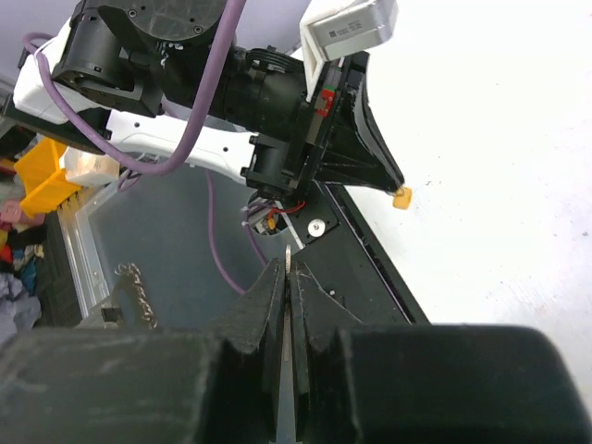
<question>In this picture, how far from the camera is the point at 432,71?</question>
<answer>57.5 cm</answer>
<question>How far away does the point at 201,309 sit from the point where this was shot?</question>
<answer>65.7 cm</answer>
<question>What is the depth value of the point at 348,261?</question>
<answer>56.6 cm</answer>
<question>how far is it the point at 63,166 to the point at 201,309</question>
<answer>42.6 cm</answer>
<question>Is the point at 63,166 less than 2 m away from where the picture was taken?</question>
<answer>yep</answer>
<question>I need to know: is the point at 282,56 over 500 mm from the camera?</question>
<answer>nope</answer>
